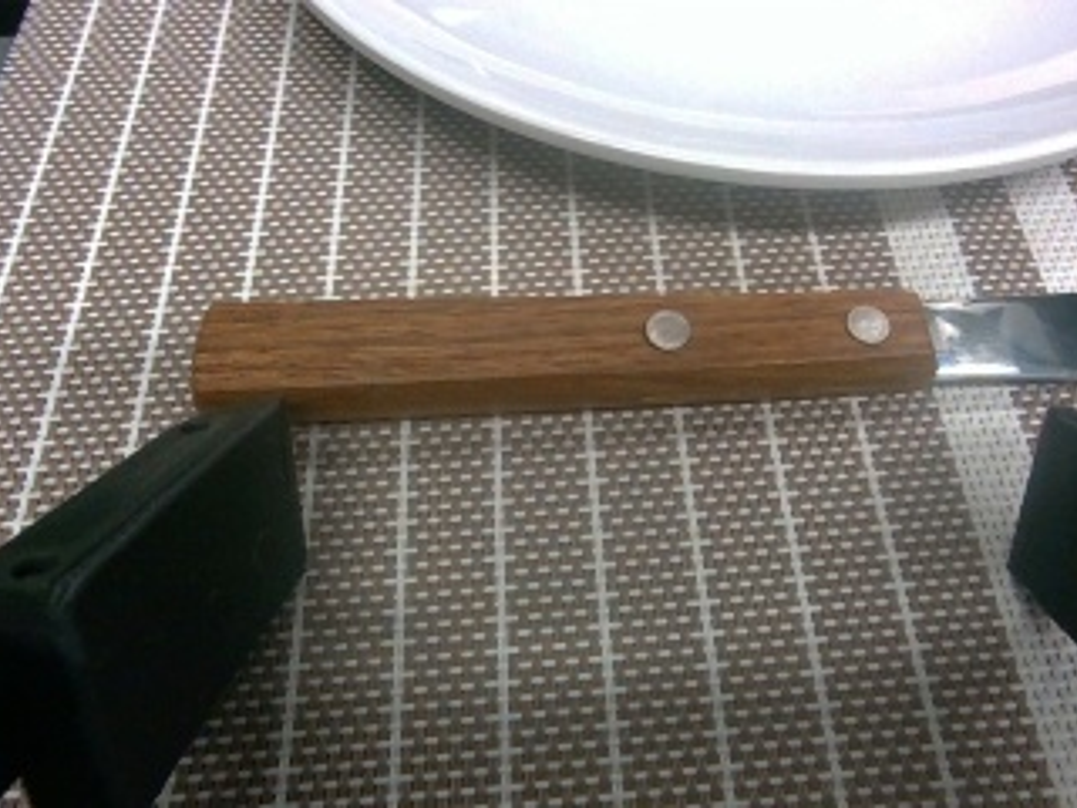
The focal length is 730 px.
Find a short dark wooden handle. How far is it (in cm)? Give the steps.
Position in the image: (358, 361)
Opposite edges: (192, 364), (929, 346)
Apparent size = √((929 - 192)² + (364 - 346)²) = 737 px
True size ≈ 9.6 cm
Distance = focal length × true size / apparent size = 730 × 9.6 / 737 = 9.5 cm
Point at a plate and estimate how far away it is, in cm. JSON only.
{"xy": [829, 92], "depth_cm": 12.7}
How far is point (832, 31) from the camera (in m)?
0.135
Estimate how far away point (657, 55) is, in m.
0.130
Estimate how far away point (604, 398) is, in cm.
9.8
